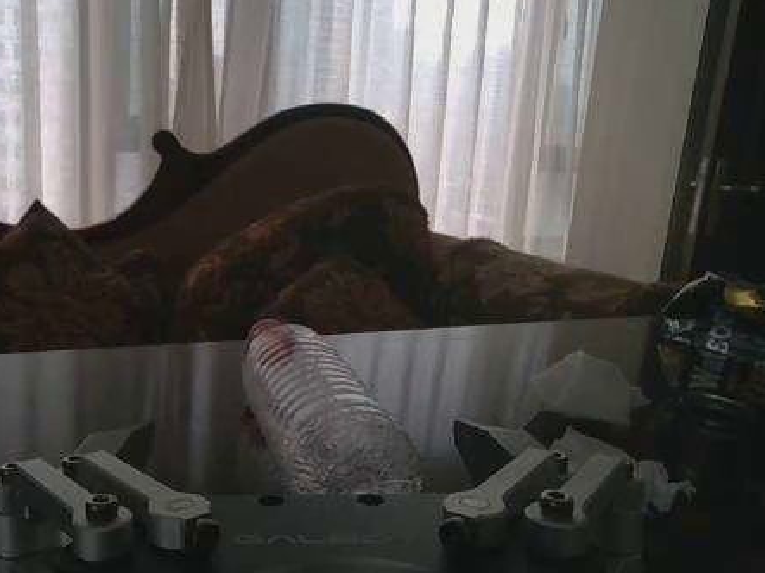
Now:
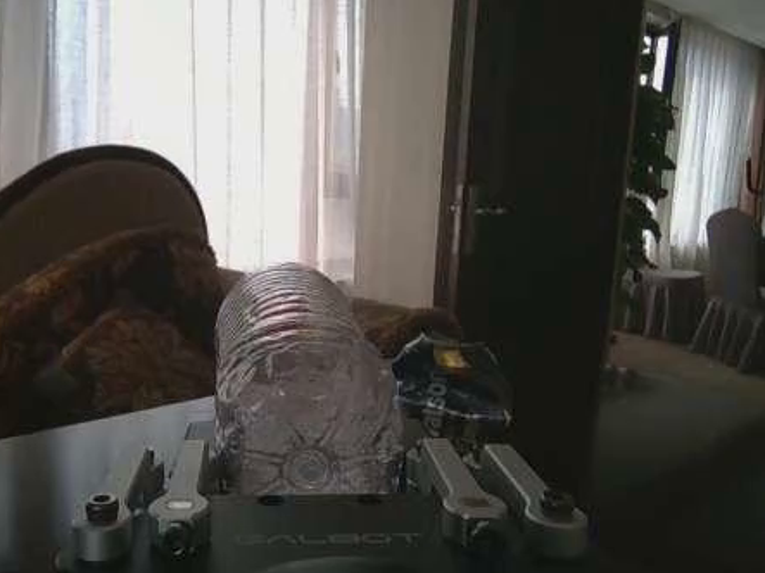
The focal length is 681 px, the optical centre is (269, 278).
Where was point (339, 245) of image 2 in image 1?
[550, 222]
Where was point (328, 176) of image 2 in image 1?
[544, 149]
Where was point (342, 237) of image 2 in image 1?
[555, 214]
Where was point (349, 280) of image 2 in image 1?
[559, 258]
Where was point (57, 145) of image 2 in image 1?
[276, 104]
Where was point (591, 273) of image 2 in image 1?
out of view
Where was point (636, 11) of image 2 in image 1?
out of view
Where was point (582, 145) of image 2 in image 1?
out of view
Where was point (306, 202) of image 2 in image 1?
[517, 173]
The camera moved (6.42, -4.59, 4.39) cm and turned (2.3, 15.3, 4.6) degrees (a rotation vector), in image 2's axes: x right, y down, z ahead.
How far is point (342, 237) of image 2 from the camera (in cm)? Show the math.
Match in image 1: (555, 214)
Lens distortion: small
Without the rotation = (555, 214) rotated by (-2.3, -15.3, -4.6) degrees = (354, 231)
Parallax in x = 354 - 342 = 12 px
Pixels from centre = 354 - 269 = 85 px
Depth = (focal length × move right - pixels from centre × move ahead) / parallax = (681 × 6.42 - 85 × 4.39) / 12 = (4372.02 - 373.15) / 12 = 3998.87 / 12 = 333.2 cm
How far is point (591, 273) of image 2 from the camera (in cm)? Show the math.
Match in image 1: out of view, so can't triangulate
Estimated depth ≈ 262.1 cm
